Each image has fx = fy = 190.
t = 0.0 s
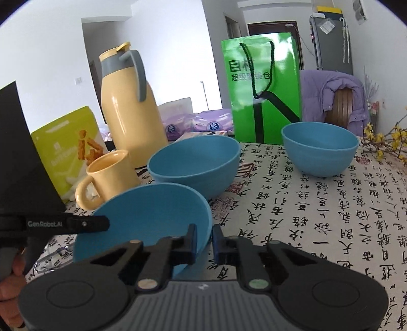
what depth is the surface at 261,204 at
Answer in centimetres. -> ~27.1 cm
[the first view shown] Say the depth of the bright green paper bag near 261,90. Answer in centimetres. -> ~38.3 cm
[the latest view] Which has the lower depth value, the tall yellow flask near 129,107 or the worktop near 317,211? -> the worktop
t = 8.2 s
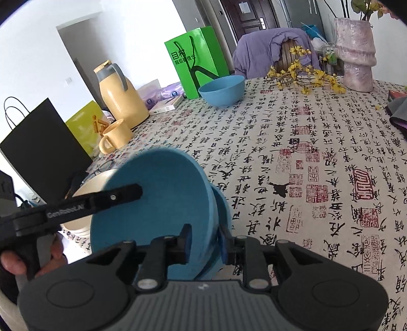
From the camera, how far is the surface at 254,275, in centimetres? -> ~6.0 cm
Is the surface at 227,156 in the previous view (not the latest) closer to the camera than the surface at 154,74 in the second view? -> yep
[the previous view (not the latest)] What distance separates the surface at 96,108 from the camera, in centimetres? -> ~228.9 cm
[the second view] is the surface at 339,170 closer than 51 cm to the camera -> yep
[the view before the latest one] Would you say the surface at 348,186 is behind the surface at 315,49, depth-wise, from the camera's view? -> nope
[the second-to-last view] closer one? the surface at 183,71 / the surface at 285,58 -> the surface at 285,58
